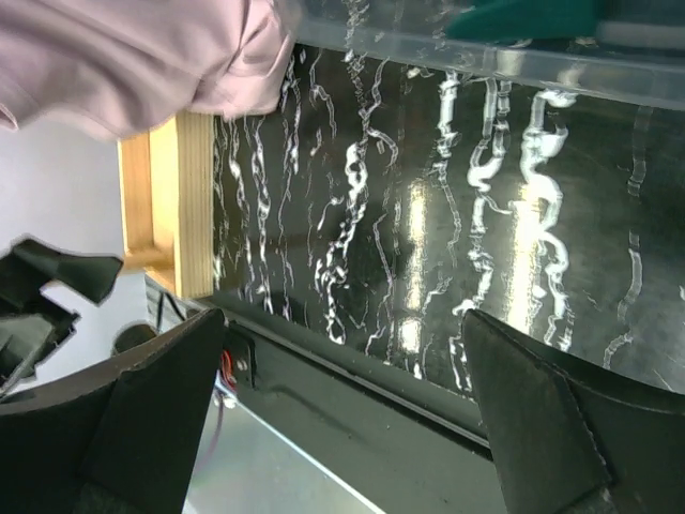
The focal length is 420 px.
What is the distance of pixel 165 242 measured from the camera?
0.730 m

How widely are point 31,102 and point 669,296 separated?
48.8cm

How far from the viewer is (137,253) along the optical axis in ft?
2.141

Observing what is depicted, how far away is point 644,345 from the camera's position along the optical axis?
0.249 meters

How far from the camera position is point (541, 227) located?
0.925 ft

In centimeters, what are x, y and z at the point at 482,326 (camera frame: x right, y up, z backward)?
(4.1, -1.9, -12.6)

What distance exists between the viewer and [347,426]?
0.452 meters

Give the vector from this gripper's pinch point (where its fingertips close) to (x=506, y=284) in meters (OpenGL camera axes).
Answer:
(0.118, 0.003, -0.156)

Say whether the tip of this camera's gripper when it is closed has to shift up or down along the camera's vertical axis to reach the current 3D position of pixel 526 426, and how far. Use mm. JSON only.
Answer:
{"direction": "down", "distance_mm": 19}

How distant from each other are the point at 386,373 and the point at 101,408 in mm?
349

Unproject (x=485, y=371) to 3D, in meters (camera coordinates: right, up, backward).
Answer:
(0.041, -0.032, -0.123)

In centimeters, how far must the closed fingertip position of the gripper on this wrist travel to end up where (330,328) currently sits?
31.1

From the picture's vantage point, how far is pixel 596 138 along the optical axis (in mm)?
250

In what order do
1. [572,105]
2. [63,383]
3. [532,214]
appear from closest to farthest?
[63,383] < [572,105] < [532,214]

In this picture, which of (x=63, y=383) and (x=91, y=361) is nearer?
(x=63, y=383)

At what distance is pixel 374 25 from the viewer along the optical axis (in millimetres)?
352

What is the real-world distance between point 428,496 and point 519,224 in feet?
0.866

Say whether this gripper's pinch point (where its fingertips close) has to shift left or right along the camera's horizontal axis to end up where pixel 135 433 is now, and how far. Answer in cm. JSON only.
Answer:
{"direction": "left", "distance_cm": 4.2}

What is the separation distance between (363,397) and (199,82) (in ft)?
1.231

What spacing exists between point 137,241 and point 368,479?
22.71 inches

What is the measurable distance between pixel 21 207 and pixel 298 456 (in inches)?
23.94

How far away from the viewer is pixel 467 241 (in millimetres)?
322

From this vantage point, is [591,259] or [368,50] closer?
[591,259]

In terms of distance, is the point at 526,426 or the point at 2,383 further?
the point at 2,383

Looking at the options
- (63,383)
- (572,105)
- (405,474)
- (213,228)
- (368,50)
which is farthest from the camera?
(213,228)

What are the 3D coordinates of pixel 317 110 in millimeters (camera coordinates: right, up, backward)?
(-29, 150, -417)

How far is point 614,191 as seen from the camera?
0.813 ft
